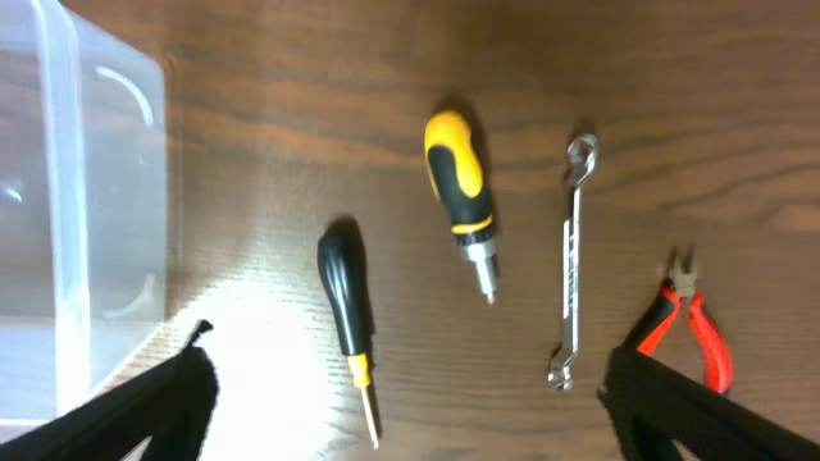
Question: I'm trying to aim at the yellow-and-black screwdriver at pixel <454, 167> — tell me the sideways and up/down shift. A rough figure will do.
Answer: You point straight at the yellow-and-black screwdriver at pixel <454, 167> after moving 25 millimeters to the right and 8 millimeters up.

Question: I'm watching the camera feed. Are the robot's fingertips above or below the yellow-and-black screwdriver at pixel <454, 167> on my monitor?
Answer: The robot's fingertips appear below the yellow-and-black screwdriver at pixel <454, 167> in the photo.

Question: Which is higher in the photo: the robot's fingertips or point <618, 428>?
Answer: In the photo, the robot's fingertips appear higher than point <618, 428>.

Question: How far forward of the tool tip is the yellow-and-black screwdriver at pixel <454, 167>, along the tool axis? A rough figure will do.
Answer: Ignoring sideways offset, the yellow-and-black screwdriver at pixel <454, 167> is ahead of the fingertips along the gripper's axis by 148 millimeters.

